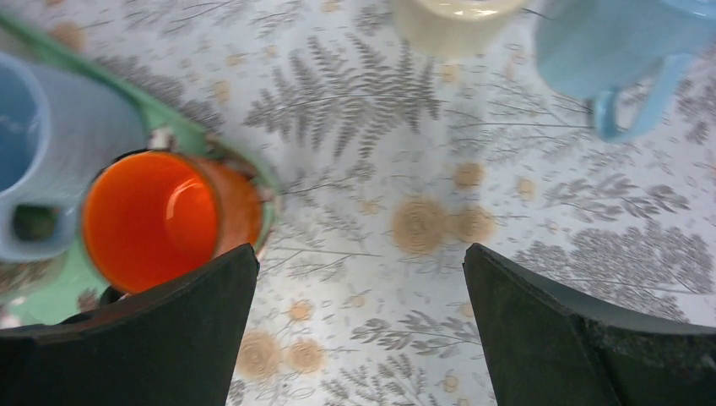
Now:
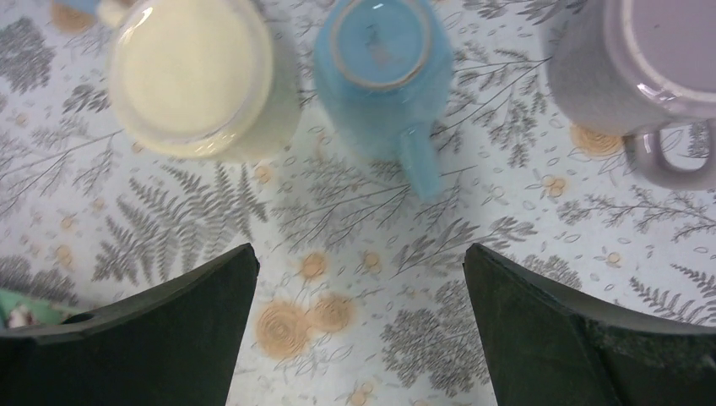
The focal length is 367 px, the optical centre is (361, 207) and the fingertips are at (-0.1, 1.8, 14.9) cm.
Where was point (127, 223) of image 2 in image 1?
[294, 79]
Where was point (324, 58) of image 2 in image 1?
out of view
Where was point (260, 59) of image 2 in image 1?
out of view
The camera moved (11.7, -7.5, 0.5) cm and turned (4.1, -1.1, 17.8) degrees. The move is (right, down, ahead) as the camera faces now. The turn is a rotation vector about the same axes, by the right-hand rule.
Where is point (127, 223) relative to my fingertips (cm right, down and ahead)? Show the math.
Match in image 1: (294, 79)
Lens distortion: small
With the camera's turn undone = (294, 79) rotated by (-4.1, 1.1, -17.8) degrees = (271, 132)
Disparity in x = 271 - 127 = 144 px
Pixels from centre = 271 - 361 = -90 px
Depth = (focal length · move right - pixels from centre · move ahead) / disparity = (367 · 11.7 - (-90) · 0.5) / 144 = (4293.9 - (-45)) / 144 = 4338.9 / 144 = 30.1 cm
Right of the camera ≈ -19.5 cm
Down from the camera ≈ 1.4 cm
From the fingertips = (right, down, depth) - fingertips = (-19.5, 1.4, 30.1) - (-0.1, 1.8, 14.9) = (-19.4, -0.4, 15.2) cm
Between the fingers? no
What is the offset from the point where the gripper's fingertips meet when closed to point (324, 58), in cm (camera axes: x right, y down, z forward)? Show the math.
Match in image 1: out of view, so can't triangulate
Estimated depth ≈ 17.2 cm
Right of the camera = (x - centre x) · depth / focal length = (324 - 361) · 17.2 / 367 = -1.7 cm
Down from the camera = (y - centre y) · depth / focal length = (58 - 207) · 17.2 / 367 = -7.0 cm
From the fingertips = (right, down, depth) - fingertips = (-1.7, -7.0, 17.2) - (-0.1, 1.8, 14.9) = (-1.6, -8.8, 2.3) cm
Between the fingers? no
